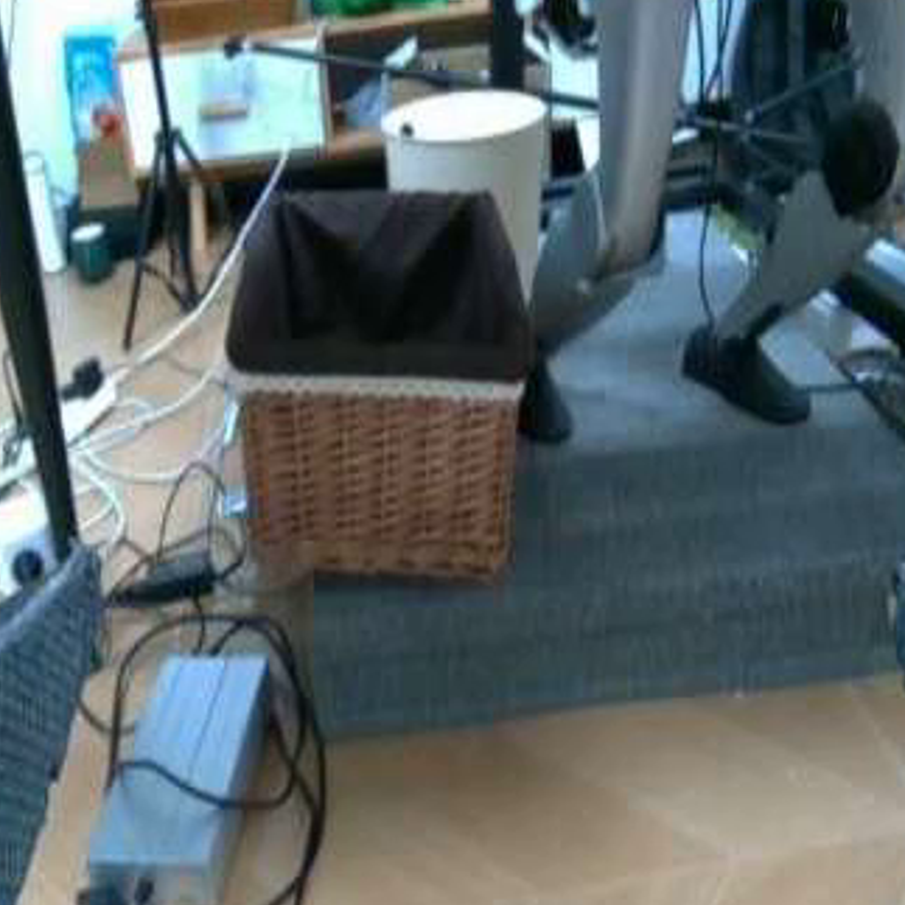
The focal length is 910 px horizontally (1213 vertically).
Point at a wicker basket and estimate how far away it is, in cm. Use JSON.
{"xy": [376, 472], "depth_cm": 99.1}
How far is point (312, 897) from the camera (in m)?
0.908
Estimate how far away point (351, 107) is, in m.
2.207
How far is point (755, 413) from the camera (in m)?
1.256
